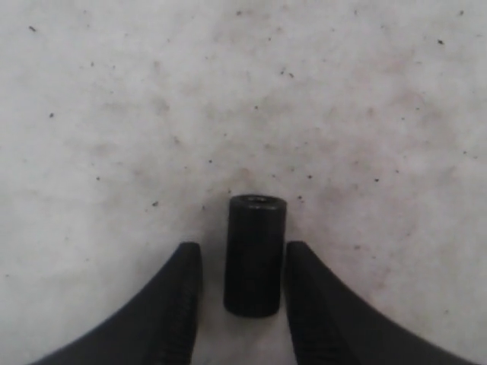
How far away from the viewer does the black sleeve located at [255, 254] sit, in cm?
10.9 centimeters
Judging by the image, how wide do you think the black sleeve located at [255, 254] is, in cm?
1.7 centimeters
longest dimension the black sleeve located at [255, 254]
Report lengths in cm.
3.6 centimeters
